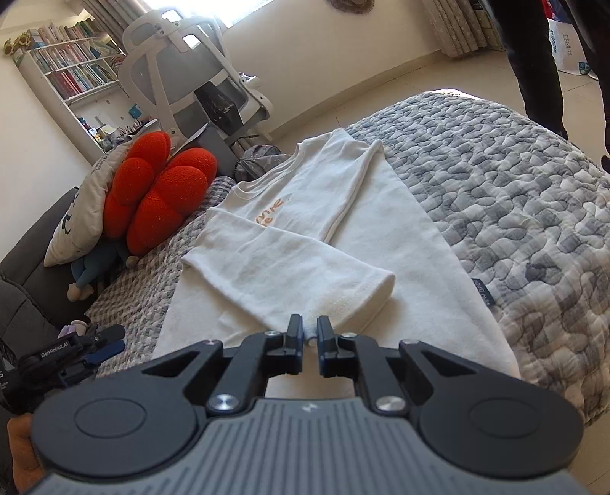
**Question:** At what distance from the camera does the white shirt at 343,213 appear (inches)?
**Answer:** 11.0 inches

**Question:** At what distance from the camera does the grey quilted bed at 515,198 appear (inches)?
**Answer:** 7.2 inches

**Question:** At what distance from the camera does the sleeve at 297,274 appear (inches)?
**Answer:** 9.5 inches

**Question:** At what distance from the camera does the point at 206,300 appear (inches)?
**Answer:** 13.0 inches

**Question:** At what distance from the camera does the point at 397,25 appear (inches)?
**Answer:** 62.9 inches

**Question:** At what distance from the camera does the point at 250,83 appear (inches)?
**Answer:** 44.5 inches

